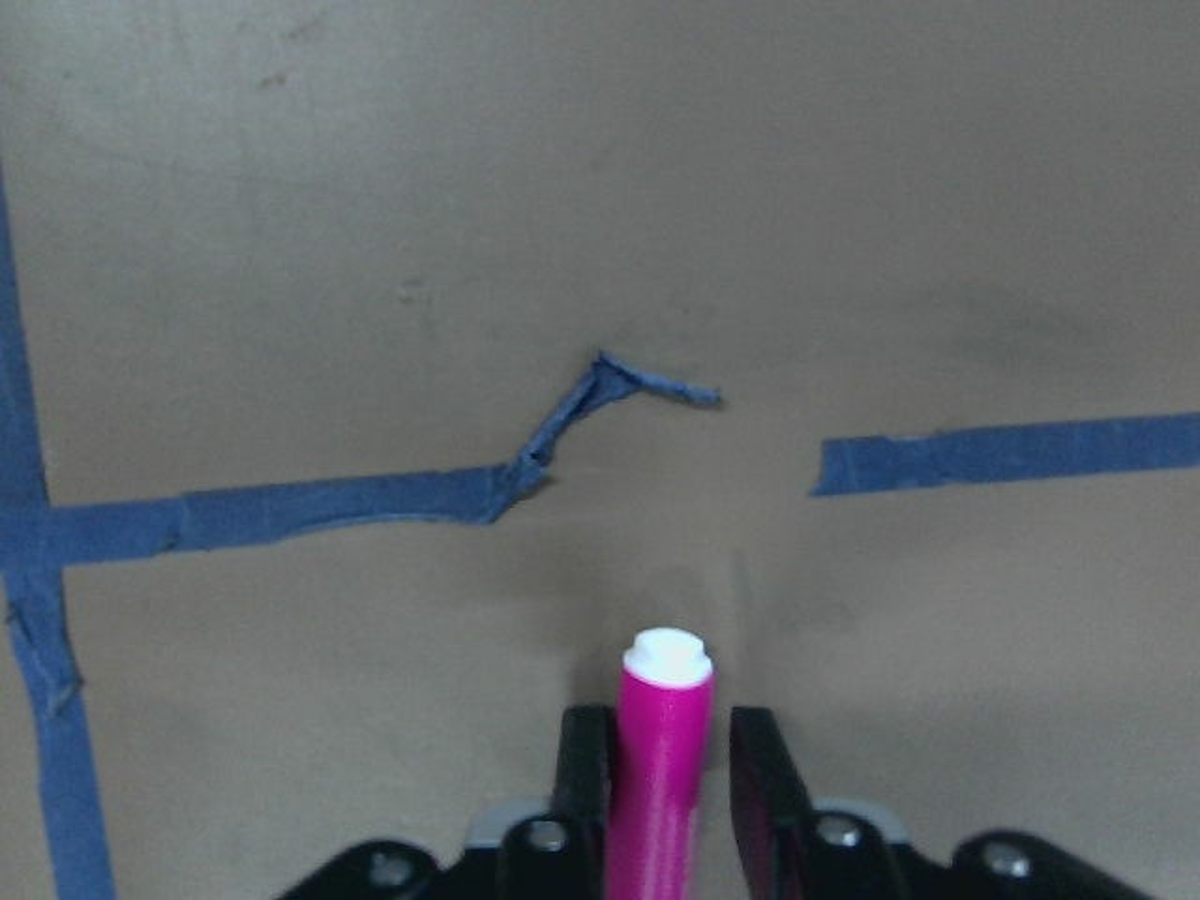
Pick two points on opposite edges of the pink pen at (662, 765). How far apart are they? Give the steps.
Physical span ≈ 1.4 cm
Endpoints: (618, 762), (700, 769)
Span in pixels = √((700 − 618)² + (769 − 762)²) = 82 px
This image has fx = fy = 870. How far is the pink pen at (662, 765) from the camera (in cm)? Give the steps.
Distance = focal length × physical span ÷ span in pixels = 870 × 1.4 ÷ 82 = 14.9 cm
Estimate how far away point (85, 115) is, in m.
0.14
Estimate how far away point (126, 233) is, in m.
0.14
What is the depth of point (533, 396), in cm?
14.9
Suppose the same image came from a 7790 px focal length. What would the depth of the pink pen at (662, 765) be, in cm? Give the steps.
Distance = focal length × physical span ÷ span in pixels = 7790 × 1.4 ÷ 82 = 133.0 cm
